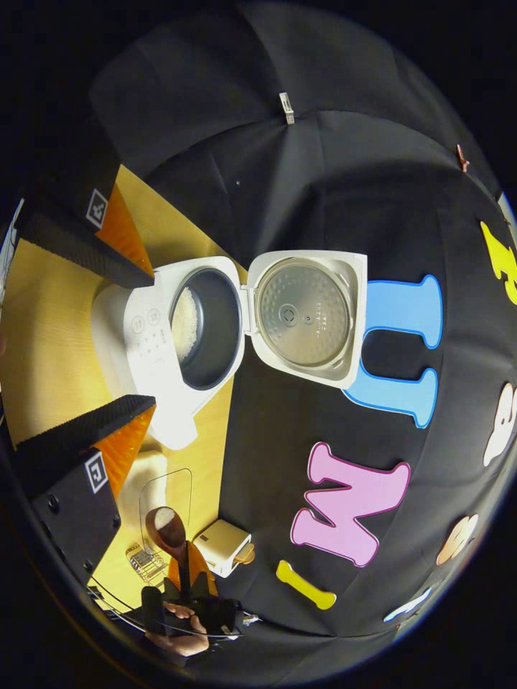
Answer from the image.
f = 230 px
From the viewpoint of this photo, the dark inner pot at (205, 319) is 482 mm away.
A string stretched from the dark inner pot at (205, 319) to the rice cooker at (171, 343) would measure 255 mm.
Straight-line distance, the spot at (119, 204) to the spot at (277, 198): 666 mm.
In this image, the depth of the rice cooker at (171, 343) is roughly 235 mm.
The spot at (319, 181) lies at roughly 537 mm from the camera.
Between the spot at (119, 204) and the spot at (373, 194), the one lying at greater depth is the spot at (373, 194).
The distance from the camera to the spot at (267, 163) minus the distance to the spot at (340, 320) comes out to 176 mm.
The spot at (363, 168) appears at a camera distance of 446 mm.
